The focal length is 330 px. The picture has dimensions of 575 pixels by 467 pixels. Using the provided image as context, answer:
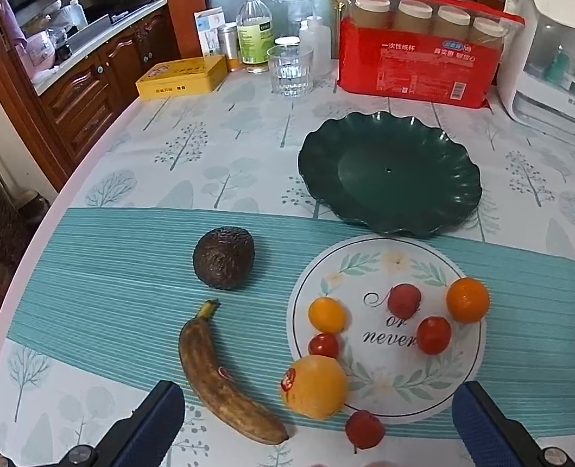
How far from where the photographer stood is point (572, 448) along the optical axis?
0.191m

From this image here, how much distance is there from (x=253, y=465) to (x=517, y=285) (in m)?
0.342

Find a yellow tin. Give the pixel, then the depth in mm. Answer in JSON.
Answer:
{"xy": [181, 78], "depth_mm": 617}

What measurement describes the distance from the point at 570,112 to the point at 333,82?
47.3 centimetres

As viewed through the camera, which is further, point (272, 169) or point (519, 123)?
point (519, 123)

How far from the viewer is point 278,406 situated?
0.877ft

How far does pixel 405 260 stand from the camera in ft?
1.150

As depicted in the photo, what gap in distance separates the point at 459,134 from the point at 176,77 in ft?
1.802

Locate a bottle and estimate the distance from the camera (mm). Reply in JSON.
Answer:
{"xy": [253, 32], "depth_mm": 597}

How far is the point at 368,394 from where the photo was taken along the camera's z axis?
0.872ft

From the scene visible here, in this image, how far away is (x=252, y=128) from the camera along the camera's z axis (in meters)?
0.530

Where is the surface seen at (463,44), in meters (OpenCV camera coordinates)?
(0.279, -0.335, 0.441)

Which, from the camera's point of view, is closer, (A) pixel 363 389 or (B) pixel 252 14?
(A) pixel 363 389

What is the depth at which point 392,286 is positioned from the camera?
332 mm

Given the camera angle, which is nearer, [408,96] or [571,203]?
[571,203]

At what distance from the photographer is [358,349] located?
294 millimetres

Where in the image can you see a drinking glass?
[290,70]

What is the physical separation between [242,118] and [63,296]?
395 mm

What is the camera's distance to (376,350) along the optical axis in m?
0.291

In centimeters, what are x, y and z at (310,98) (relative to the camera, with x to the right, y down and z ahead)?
(3.7, -25.2, 58.3)
